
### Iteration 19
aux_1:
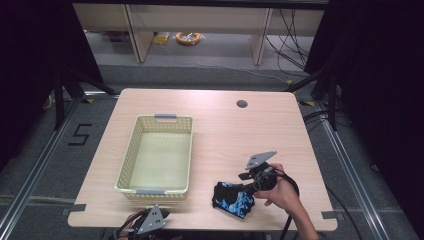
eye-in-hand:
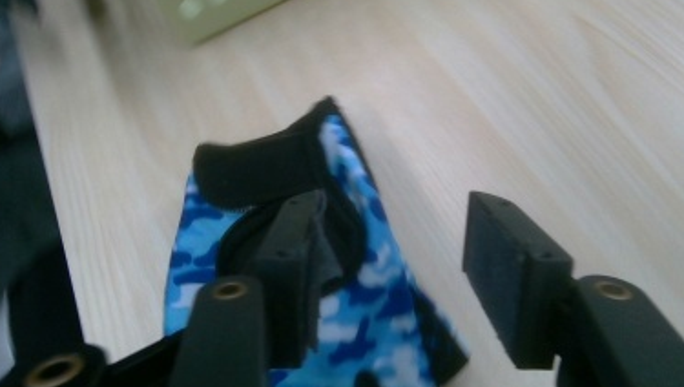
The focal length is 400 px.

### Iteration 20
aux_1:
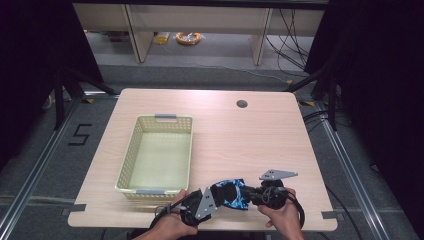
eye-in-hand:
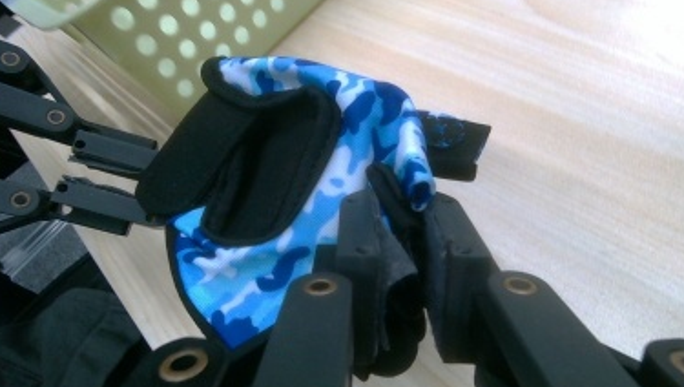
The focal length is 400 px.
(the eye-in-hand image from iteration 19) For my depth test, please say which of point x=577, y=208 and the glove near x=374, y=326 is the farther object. point x=577, y=208
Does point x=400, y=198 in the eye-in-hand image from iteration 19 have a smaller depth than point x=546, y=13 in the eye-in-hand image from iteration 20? yes
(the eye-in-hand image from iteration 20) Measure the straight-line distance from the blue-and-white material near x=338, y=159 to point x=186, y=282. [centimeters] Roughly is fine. 4
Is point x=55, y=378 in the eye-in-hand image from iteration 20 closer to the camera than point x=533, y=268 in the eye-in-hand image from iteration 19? no
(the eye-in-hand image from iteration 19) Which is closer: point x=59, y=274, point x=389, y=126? point x=389, y=126
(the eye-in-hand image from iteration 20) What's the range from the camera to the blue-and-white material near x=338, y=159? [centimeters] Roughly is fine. 9
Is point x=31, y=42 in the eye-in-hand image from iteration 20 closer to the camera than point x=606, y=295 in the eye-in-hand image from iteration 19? no
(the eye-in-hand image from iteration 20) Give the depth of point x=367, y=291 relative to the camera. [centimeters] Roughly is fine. 7
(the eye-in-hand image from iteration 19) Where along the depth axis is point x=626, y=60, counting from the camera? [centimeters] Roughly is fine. 17
